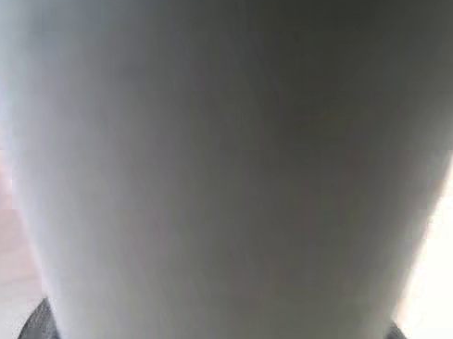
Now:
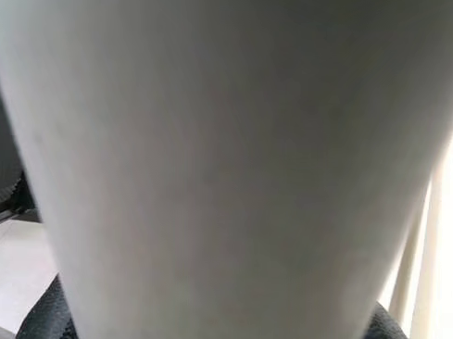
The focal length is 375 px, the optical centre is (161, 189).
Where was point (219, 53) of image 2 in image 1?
out of view
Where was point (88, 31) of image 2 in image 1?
out of view
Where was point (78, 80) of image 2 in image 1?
out of view
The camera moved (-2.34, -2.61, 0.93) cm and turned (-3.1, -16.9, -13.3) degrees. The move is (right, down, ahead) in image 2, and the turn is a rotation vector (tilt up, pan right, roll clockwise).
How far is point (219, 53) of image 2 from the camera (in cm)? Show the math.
Same point in image 1: out of view, so can't triangulate
Depth by eye ≈ 4.1 cm
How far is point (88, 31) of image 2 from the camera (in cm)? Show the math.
Same point in image 1: out of view, so can't triangulate
Depth by eye ≈ 4.2 cm
